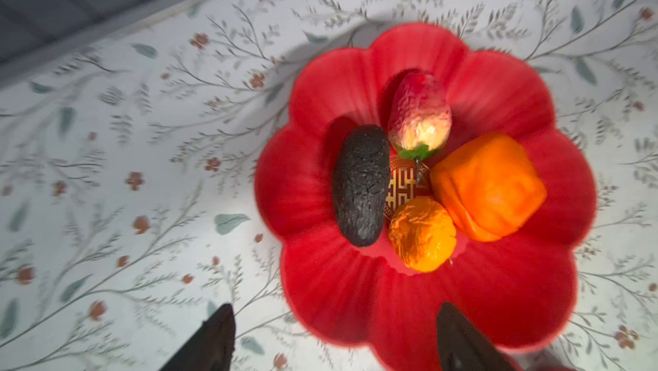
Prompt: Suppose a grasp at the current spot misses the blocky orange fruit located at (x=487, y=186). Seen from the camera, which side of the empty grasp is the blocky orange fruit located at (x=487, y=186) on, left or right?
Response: Right

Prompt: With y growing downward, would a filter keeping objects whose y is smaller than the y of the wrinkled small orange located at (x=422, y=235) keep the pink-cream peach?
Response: Yes

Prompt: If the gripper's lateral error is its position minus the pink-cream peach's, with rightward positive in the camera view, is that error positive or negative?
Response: Negative

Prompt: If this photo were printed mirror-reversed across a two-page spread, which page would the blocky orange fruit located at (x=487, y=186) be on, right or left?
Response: Left

